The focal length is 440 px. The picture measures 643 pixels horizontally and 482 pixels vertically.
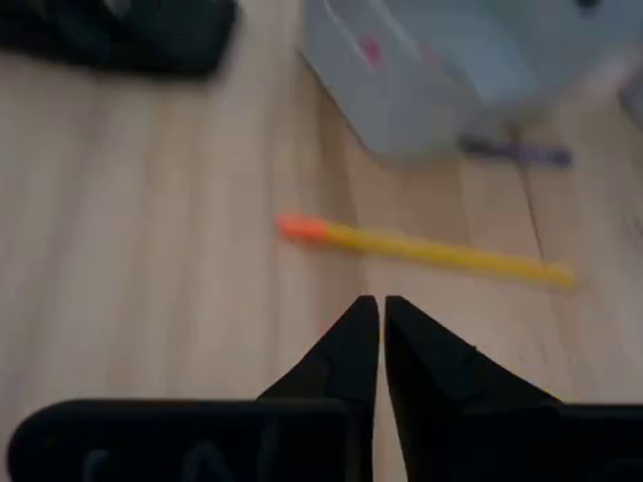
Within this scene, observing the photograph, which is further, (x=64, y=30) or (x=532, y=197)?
(x=532, y=197)

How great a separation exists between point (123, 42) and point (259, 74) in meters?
0.08

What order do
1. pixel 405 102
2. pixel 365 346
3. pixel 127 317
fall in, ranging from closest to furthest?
pixel 365 346
pixel 127 317
pixel 405 102

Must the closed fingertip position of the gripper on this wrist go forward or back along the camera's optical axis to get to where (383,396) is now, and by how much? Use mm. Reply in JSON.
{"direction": "forward", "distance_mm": 92}

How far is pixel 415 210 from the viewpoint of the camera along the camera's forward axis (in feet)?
0.83

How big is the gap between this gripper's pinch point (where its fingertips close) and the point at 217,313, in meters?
0.12

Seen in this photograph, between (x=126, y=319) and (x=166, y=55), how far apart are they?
14.9 centimetres

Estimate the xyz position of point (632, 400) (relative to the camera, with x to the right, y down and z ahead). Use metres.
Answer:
(0.172, 0.088, 0.226)

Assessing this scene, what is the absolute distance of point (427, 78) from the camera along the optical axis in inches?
7.93

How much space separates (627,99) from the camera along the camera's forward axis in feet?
1.12

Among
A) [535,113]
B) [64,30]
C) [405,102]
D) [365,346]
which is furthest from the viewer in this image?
[535,113]

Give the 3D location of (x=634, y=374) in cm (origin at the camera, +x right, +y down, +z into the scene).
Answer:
(17.9, 7.6, 23.4)

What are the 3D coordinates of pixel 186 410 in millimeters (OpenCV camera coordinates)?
(-11, 14, 36)

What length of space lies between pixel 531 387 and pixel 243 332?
15.6 centimetres

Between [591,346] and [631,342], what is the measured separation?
0.100ft

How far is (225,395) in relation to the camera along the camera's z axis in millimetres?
188

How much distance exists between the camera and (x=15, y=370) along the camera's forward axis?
177mm

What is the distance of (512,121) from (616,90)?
0.14 m

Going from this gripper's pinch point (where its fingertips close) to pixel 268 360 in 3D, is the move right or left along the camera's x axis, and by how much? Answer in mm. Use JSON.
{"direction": "left", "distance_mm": 41}

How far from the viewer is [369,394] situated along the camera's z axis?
0.206 ft

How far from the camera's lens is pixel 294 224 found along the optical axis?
223 mm

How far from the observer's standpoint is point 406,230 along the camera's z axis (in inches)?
9.64

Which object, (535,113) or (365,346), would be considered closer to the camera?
(365,346)

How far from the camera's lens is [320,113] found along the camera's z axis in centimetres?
27.0

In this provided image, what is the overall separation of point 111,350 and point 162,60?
158mm

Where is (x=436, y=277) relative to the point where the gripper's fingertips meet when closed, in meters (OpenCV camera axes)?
(0.046, 0.000, 0.126)

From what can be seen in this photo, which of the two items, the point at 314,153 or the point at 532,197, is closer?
the point at 314,153
